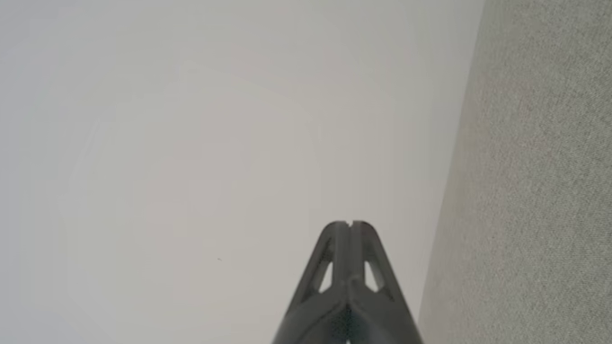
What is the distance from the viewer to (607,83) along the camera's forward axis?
0.556 feet

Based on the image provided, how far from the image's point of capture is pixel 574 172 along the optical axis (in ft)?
0.639

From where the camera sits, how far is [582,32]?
7.38 inches

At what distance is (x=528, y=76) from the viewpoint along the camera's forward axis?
241mm

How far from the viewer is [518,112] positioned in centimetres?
25.6

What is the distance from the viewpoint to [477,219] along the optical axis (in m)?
0.335

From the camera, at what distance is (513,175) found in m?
0.264

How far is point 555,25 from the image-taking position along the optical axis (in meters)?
0.212

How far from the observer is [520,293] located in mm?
252

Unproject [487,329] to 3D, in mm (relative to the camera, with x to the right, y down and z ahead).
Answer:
(127, 111, 306)

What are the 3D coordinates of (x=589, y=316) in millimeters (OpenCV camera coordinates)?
(124, 64, 185)
